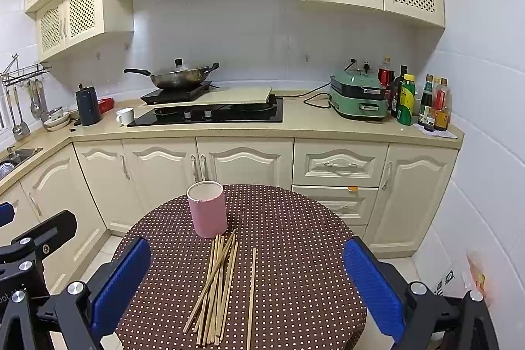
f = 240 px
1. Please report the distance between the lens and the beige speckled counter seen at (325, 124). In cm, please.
93.0 centimeters
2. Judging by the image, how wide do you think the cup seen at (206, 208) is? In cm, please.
7.7 centimeters
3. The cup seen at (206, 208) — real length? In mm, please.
133 millimeters
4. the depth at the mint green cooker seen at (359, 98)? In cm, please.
90.9 centimeters
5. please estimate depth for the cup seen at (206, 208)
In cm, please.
49.4 centimeters
